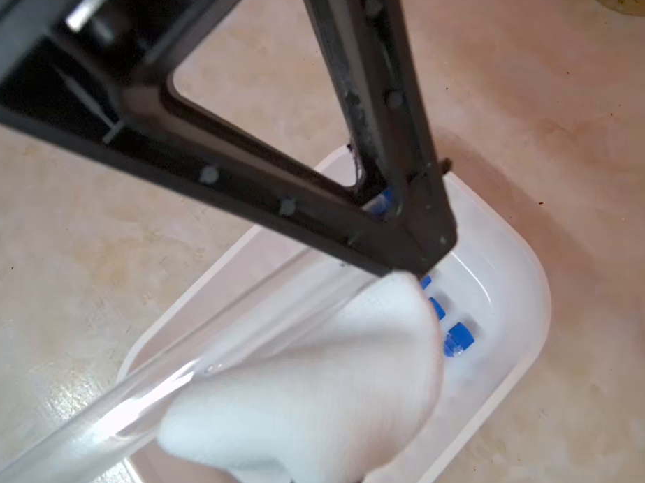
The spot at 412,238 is 24.4cm above the table.
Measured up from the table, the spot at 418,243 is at 24.3cm.
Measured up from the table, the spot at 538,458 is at 0.0cm.
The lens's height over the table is 33.6cm.
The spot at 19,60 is 29.1cm above the table.
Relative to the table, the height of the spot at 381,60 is 26.7cm.
